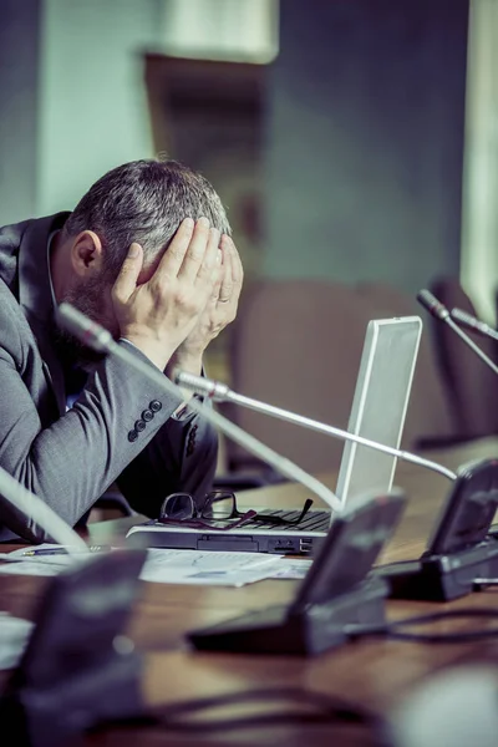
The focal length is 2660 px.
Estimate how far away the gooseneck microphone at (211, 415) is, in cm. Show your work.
Opposite edges: (57, 309), (341, 511)
Actual span across the view ≈ 44.0 cm
Apparent span = √((341 − 57)² + (511 − 309)²) = 349 px
Distance = focal length × actual span / apparent span = 2660 × 44.0 / 349 = 335.4 cm
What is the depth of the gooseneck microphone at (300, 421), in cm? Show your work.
Opposite edges: (174, 376), (452, 472)
Actual span across the view ≈ 38.2 cm
Apparent span = √((452 − 174)² + (472 − 376)²) = 294 px
Distance = focal length × actual span / apparent span = 2660 × 38.2 / 294 = 345.6 cm
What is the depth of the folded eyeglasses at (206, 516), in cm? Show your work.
Opposite edges: (162, 504), (304, 517)
Actual span across the view ≈ 20.6 cm
Apparent span = √((304 − 162)² + (517 − 504)²) = 143 px
Distance = focal length × actual span / apparent span = 2660 × 20.6 / 143 = 383.2 cm
